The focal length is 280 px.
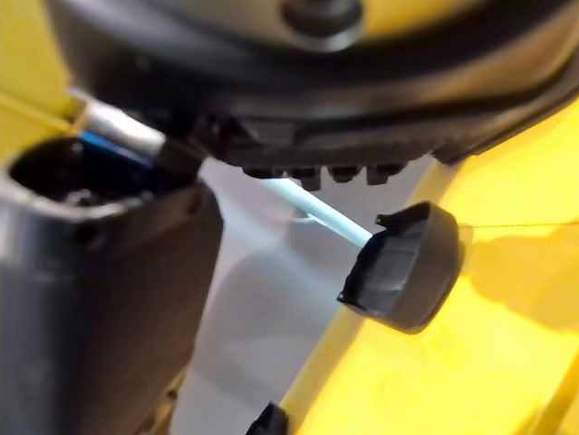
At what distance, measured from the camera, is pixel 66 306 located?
0.163ft

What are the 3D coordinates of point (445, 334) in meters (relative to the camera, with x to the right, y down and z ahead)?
(0.128, 0.096, 0.224)

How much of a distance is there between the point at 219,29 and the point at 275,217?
34.21 inches

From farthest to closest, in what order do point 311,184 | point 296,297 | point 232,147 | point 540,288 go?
point 296,297 > point 540,288 > point 311,184 > point 232,147

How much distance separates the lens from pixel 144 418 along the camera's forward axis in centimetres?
7.0

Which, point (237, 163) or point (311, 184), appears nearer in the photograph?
point (237, 163)

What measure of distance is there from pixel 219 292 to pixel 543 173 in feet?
2.803

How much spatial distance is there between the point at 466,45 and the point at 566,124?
303 mm

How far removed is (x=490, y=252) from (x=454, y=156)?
0.233 m

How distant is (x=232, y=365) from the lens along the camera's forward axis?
2.980 ft

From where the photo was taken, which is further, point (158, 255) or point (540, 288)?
point (540, 288)

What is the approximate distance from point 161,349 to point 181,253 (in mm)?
25

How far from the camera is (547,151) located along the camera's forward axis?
0.247 m

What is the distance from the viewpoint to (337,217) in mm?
911

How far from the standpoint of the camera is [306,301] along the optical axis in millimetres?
915

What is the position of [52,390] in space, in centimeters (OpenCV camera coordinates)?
(-4.3, 3.1, 4.9)

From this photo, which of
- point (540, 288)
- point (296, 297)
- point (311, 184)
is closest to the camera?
point (311, 184)

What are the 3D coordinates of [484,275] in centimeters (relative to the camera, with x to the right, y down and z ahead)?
(16.1, 4.8, 22.6)

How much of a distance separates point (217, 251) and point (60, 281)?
3.9cm

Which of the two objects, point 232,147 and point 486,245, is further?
point 486,245

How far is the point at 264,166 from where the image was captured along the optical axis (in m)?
0.075

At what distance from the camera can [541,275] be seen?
0.179m

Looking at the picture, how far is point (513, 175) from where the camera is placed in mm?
275
